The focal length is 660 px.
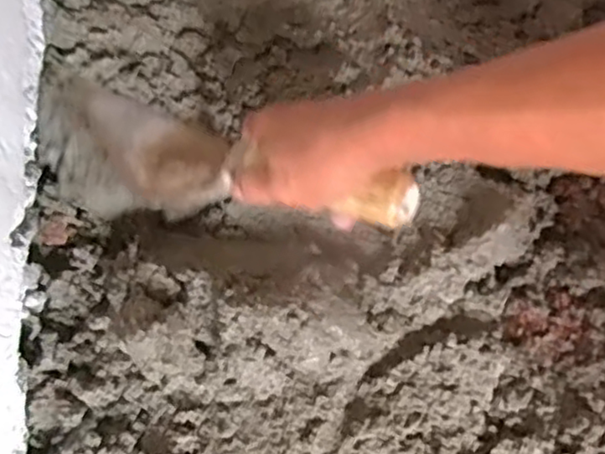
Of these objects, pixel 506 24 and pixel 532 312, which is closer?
pixel 532 312

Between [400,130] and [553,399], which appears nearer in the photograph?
[400,130]

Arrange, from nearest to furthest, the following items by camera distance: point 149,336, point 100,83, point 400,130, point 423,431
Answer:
point 400,130, point 149,336, point 423,431, point 100,83

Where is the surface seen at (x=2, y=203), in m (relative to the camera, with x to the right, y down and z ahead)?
(-0.200, -0.015, 0.441)

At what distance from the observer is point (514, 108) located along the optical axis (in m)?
0.290

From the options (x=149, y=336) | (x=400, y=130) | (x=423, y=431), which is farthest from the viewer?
(x=423, y=431)

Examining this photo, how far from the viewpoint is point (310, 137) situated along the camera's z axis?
36.1 centimetres

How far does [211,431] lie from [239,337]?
0.273 feet

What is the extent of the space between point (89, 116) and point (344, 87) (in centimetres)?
19.7

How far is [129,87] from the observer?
53.4 centimetres

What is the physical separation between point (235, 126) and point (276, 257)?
119 mm

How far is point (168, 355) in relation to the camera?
42.9 cm

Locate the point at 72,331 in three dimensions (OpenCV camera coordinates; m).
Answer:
(-0.172, 0.078, 0.495)

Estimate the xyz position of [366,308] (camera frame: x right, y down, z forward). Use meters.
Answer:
(0.045, 0.057, 0.464)

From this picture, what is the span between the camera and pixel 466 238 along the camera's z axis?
0.471 m

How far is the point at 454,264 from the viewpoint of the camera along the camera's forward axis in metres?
0.473

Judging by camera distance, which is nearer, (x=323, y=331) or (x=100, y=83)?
(x=323, y=331)

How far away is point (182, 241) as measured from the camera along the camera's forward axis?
19.33 inches

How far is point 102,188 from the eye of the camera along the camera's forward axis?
48.6cm

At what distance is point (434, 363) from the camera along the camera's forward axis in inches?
18.63

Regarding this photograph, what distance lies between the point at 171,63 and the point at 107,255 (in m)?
0.166

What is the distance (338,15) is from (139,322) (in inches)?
11.97

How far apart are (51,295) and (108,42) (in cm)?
21.2
